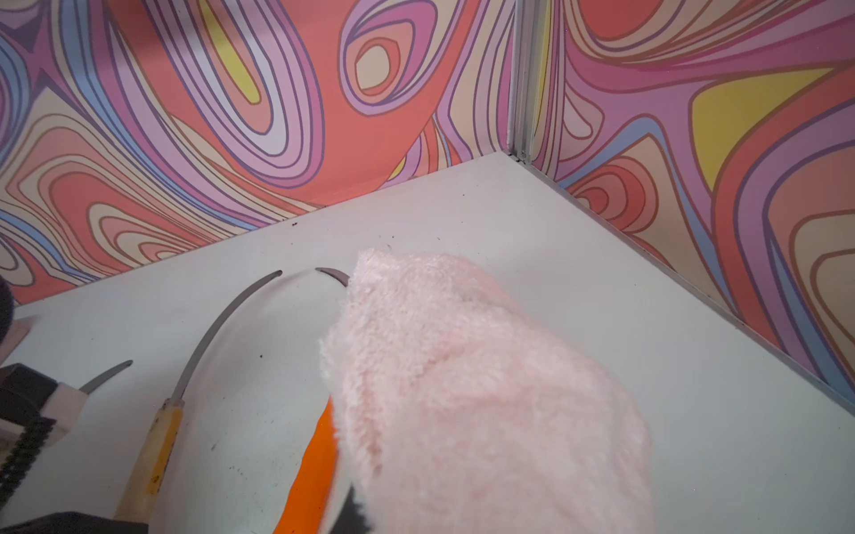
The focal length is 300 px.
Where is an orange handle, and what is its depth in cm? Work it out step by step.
Pixel: (301, 518)
Edge pixels: (300, 465), (332, 478)
Span in the image = sqrt((332 - 300)^2 + (478 - 465)^2) = 35 px
Physical span: about 2.9 cm
Depth = focal length * physical span / span in the image = 300 * 2.9 / 35 = 24.9 cm
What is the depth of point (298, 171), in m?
0.545
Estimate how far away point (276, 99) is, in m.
0.475
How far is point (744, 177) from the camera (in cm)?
28.4
